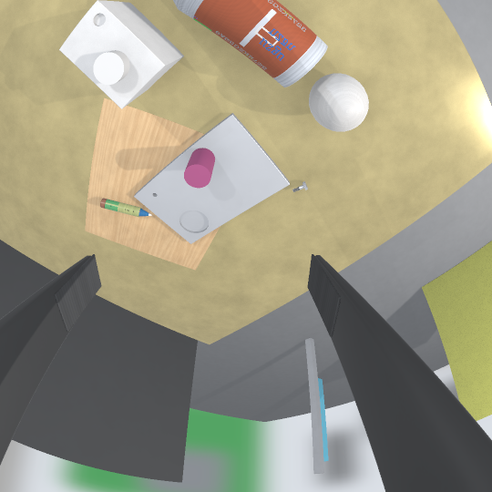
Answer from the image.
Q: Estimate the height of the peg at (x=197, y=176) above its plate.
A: Around 2 inches
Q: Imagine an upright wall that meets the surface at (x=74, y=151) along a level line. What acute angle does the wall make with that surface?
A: Around 90 deg
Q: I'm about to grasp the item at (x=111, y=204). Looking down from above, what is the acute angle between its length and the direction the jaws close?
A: Around 17 deg
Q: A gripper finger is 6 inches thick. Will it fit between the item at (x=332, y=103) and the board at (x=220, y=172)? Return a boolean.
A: False
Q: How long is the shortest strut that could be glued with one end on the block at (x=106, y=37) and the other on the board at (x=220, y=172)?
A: Around 4 inches
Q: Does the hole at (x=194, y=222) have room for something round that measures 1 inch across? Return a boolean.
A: True
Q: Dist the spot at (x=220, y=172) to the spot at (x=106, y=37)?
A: Around 9 inches
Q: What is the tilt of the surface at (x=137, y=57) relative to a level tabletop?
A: Around 0 deg
